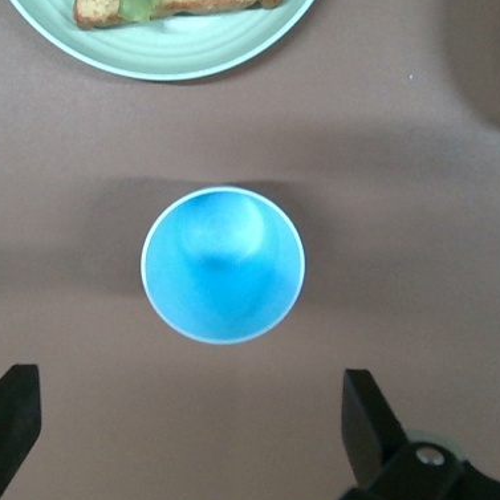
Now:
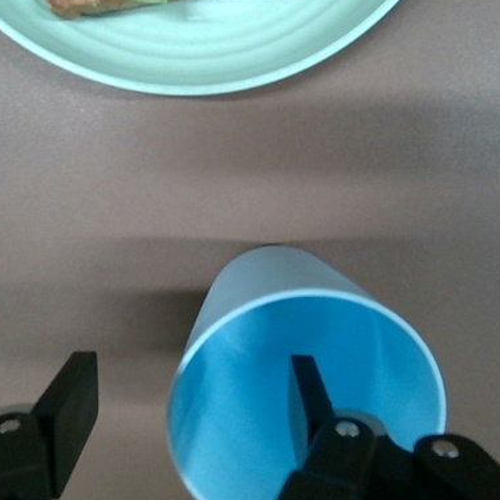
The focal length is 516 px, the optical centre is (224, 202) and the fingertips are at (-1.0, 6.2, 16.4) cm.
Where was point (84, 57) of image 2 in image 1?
[96, 54]
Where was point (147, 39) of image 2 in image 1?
[138, 43]
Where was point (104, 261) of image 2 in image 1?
[105, 194]
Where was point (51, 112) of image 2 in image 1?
[72, 91]
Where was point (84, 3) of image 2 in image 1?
[97, 20]
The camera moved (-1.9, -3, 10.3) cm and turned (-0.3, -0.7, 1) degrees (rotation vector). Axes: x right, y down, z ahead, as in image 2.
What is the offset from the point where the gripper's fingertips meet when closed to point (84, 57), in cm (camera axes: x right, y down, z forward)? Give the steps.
In image 1: (96, 54)
Lens distortion: small
With the camera's turn undone = (96, 54) rotated by (0.3, 0.7, -1) degrees = (100, 54)
Disparity in x = 100 - 84 = 16 px
Pixels from centre = 100 - 224 = -124 px
Depth = (focal length * move right - pixels from centre * move ahead) / disparity = (516 * (-1.9) - (-124) * 10.3) / 16 = (-980.4 - (-1277.2)) / 16 = 296.8 / 16 = 18.6 cm
Right of the camera = (x - centre x) * depth / focal length = (84 - 224) * 18.6 / 516 = -5.0 cm
Down from the camera = (y - centre y) * depth / focal length = (57 - 202) * 18.6 / 516 = -5.2 cm
Offset = (right, down, depth) - fingertips = (-5.0, -5.2, 18.6) - (-1.0, 6.2, 16.4) = (-4.0, -11.4, 2.2) cm
Between the fingers? no
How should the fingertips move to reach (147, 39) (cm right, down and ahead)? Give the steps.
In image 1: (138, 43)
Lens distortion: small
With the camera's turn undone = (138, 43) rotated by (0.3, 0.7, -1) degrees = (142, 42)
Disparity in x = 142 - 147 = -5 px, too small to triangulate
Depth by eye: about 19.3 cm
Right of the camera = (x - centre x) * depth / focal length = (147 - 224) * 19.3 / 516 = -2.9 cm
Down from the camera = (y - centre y) * depth / focal length = (39 - 202) * 19.3 / 516 = -6.1 cm
Offset = (right, down, depth) - fingertips = (-2.9, -6.1, 19.3) - (-1.0, 6.2, 16.4) = (-1.9, -12.3, 2.9) cm
Between the fingers? no
